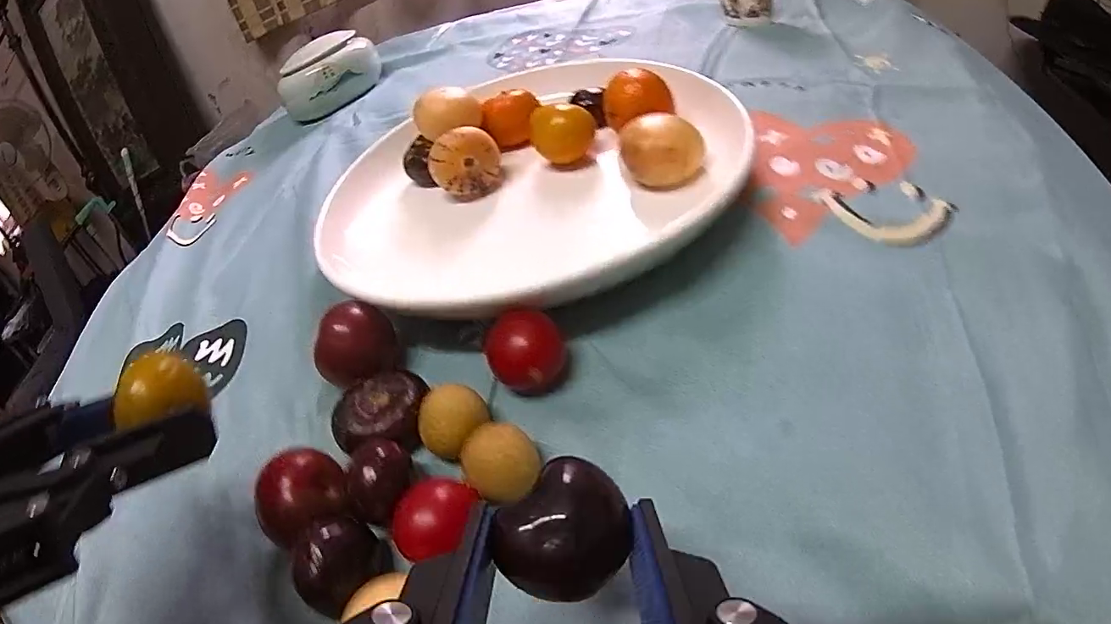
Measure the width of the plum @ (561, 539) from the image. 3.2 centimeters
